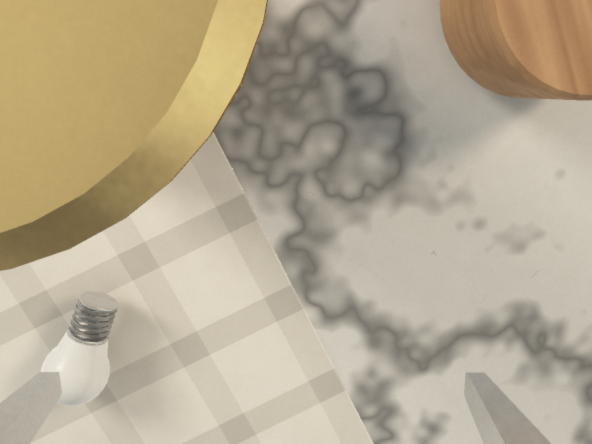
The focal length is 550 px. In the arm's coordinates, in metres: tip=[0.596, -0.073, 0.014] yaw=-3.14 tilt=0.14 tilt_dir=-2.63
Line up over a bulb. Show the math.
Bulb: at (84, 349)
Where the gripper would land: (254, 272)
Offset right in the image ~ -0.050 m
Offset up in the image ~ -0.016 m
Image right, in the arm's axes = (cos(yaw), sin(yaw)) = (cos(-3.14), sin(-3.14)) = (-1.000, -0.002)
Image up, in the arm's axes = (-sin(yaw), cos(yaw)) = (0.002, -1.000)
Move = offset right * image right + offset up * image up = -0.050 * (-1.000, -0.002) + (-0.016) * (0.002, -1.000) = (0.050, 0.016) m
Goal = tip + move = (0.596, -0.073) + (0.050, 0.016) = (0.646, -0.057) m
Length of the move = sqrt(0.050**2 + 0.016**2) = 0.052 m
Already lined up (within 0.02 m)? 0.052 >= 0.02, so no
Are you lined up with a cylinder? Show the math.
Cylinder: at (538, 28)
Where the gripper would land: (254, 272)
Offset right in the image ~ 0.071 m
Offset up in the image ~ 0.073 m
Image right, in the arm's axes = (cos(yaw), sin(yaw)) = (cos(-3.14), sin(-3.14)) = (-1.000, -0.002)
Image up, in the arm's axes = (-sin(yaw), cos(yaw)) = (0.002, -1.000)
Move = offset right * image right + offset up * image up = 0.071 * (-1.000, -0.002) + 0.073 * (0.002, -1.000) = (-0.071, -0.073) m
Goal = tip + move = (0.596, -0.073) + (-0.071, -0.073) = (0.525, -0.146) m
Length of the move = sqrt((-0.071)**2 + (-0.073)**2) = 0.102 m
Lined up (within 0.02 m)? 0.102 >= 0.02, so no
